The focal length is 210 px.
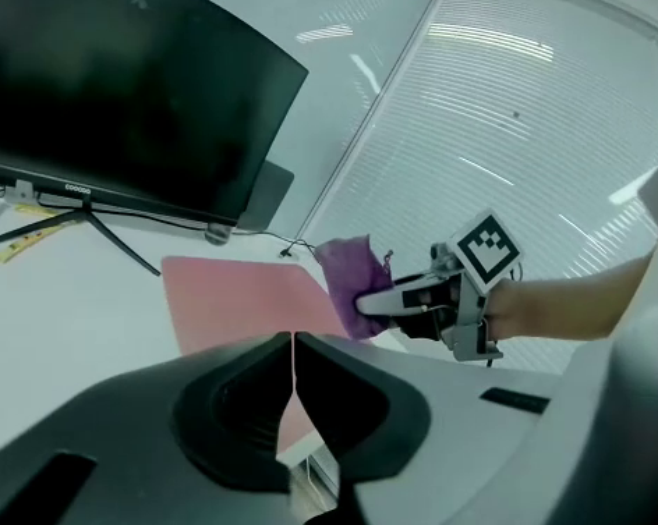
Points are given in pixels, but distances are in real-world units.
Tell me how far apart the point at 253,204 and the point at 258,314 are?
35.5 centimetres

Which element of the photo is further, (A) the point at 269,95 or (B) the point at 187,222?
(B) the point at 187,222

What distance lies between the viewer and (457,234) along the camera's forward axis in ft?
0.679

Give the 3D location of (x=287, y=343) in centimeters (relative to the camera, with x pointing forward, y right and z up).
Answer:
(10.2, -2.0, -4.1)

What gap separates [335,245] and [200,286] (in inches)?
11.01

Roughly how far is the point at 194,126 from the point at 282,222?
0.568 m

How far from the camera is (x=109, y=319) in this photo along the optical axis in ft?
0.643

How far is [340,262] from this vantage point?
0.884ft

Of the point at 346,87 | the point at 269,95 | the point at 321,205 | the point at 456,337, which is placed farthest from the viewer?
the point at 321,205

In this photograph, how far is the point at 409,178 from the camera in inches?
27.26

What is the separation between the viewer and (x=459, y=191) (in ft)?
1.974

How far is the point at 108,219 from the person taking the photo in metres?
0.304

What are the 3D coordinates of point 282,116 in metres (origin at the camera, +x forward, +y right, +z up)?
(0.340, -0.084, 0.283)

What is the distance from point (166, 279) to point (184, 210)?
0.134 meters

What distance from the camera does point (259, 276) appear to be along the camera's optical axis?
0.518 m

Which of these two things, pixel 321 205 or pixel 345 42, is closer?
pixel 345 42

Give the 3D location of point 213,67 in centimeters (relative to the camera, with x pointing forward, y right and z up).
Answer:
(21.0, -16.9, 30.1)

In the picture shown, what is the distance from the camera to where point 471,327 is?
0.210m

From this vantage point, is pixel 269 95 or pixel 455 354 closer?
pixel 455 354

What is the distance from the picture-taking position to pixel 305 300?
21.90 inches

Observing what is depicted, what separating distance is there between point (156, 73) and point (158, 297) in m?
0.357

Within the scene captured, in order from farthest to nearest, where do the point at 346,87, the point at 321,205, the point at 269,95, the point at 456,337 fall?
the point at 321,205
the point at 346,87
the point at 269,95
the point at 456,337

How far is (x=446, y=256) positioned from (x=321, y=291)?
44.1cm
